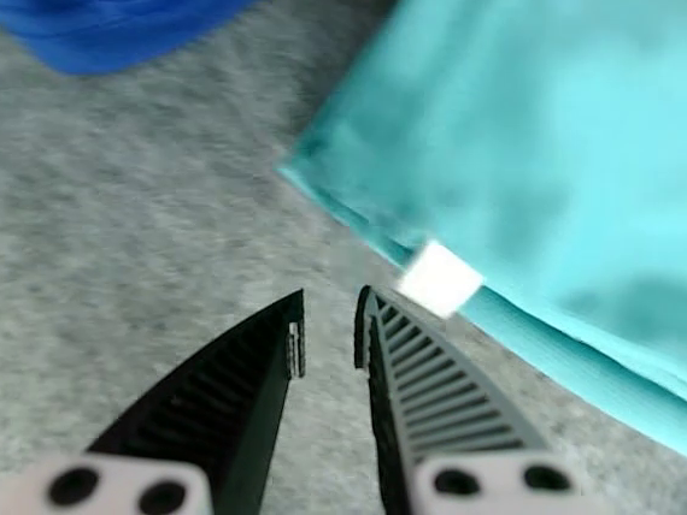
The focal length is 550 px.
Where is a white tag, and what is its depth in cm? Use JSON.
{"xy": [439, 280], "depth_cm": 11.7}
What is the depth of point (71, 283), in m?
0.147
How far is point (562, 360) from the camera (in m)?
0.125
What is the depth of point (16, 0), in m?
0.115
